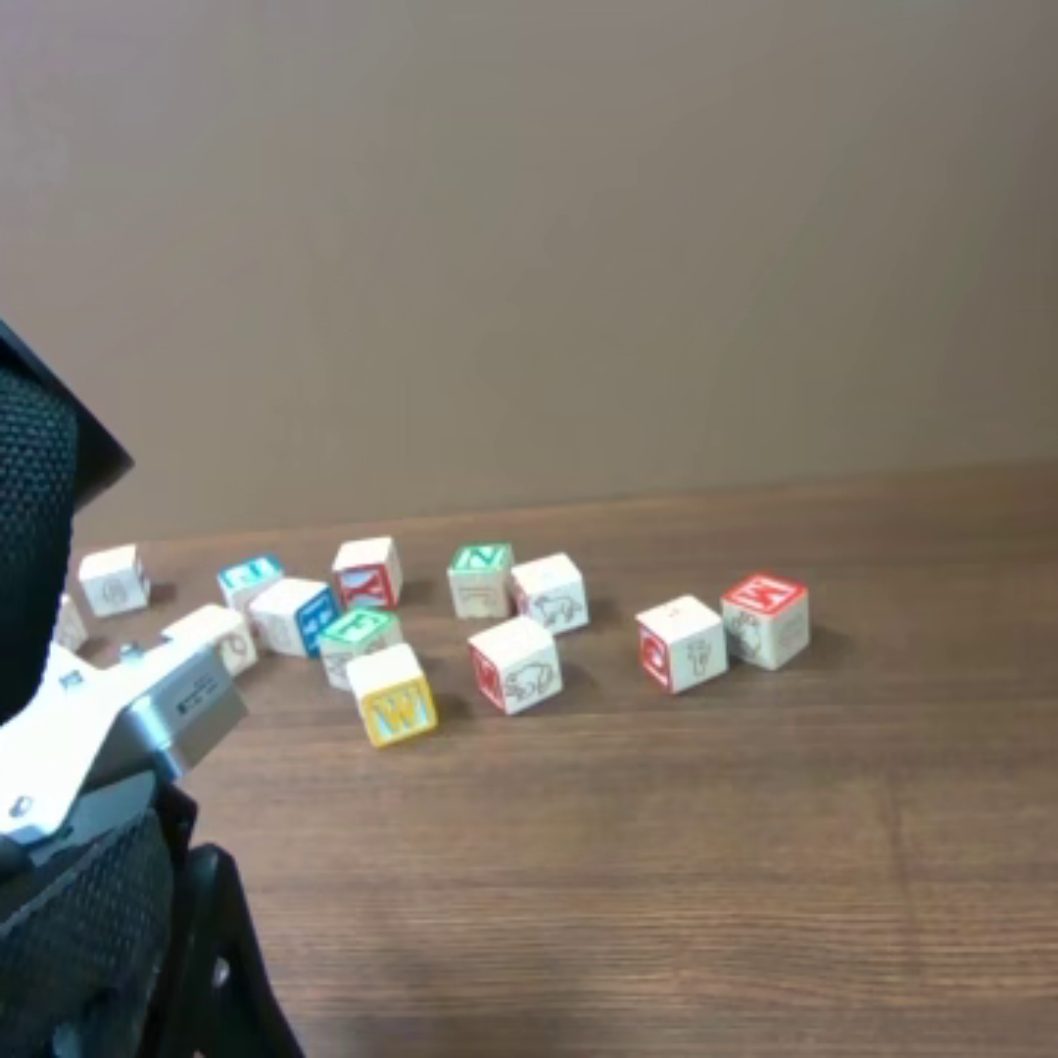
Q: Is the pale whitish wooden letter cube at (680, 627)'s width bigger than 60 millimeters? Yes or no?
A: no
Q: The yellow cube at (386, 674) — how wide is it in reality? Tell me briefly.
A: About 30 millimeters across.
